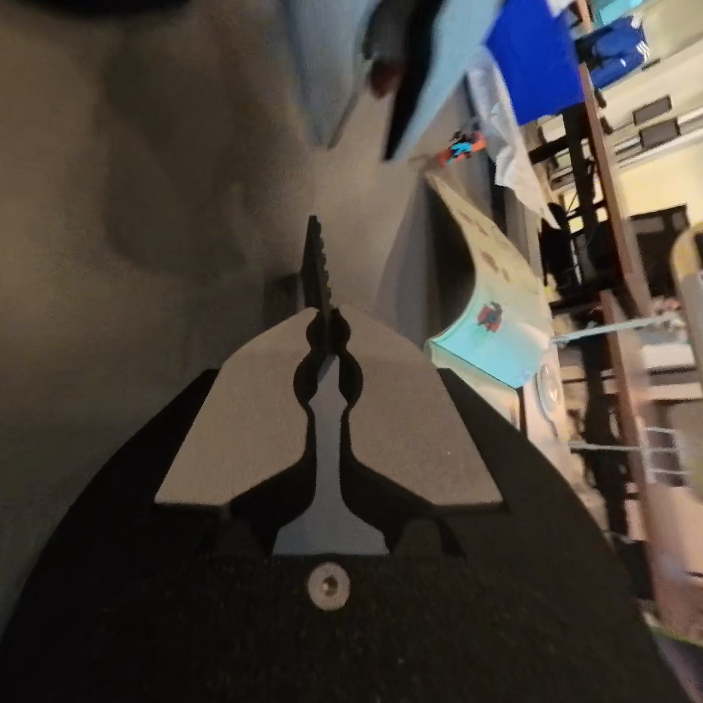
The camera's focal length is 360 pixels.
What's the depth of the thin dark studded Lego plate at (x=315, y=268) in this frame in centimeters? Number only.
15.2
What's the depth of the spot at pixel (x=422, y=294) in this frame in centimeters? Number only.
29.8
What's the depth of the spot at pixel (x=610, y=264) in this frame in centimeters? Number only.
165.3
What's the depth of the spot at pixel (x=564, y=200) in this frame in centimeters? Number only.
471.2
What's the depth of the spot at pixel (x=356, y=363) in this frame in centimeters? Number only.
9.8
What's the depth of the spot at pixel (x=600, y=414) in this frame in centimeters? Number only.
159.8
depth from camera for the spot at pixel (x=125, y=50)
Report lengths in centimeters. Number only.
14.1
